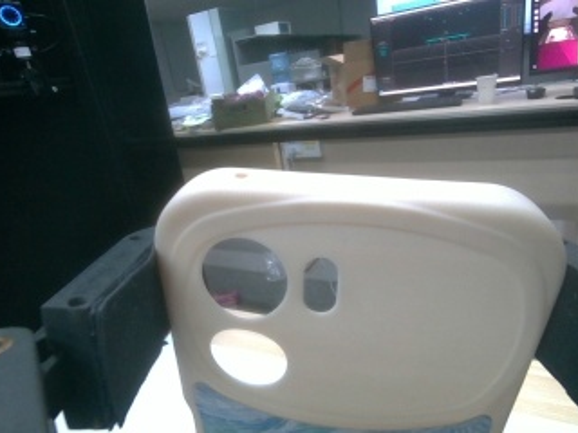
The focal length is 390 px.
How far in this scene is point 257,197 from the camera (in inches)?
2.96

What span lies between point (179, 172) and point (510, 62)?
1387mm

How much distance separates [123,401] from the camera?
73 mm

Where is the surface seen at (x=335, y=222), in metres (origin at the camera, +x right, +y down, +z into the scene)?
(0.009, 0.001, 0.073)

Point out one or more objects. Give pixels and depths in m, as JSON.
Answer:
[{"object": "phone case", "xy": [363, 298], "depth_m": 0.077}]

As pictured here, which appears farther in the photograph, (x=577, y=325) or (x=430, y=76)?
(x=430, y=76)

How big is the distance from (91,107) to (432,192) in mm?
1541

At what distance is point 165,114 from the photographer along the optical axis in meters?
1.376

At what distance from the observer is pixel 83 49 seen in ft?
4.316

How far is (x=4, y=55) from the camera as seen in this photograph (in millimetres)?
1216

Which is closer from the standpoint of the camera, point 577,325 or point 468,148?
point 577,325

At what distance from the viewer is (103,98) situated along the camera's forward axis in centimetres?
139.1

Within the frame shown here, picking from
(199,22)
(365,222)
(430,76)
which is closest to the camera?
(365,222)

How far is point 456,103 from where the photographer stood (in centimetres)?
147.3

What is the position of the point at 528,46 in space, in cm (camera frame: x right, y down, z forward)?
(95.3, -68.0, 151.7)

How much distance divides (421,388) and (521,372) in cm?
2.0

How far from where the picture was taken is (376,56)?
176.9 centimetres

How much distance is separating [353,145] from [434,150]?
0.320m
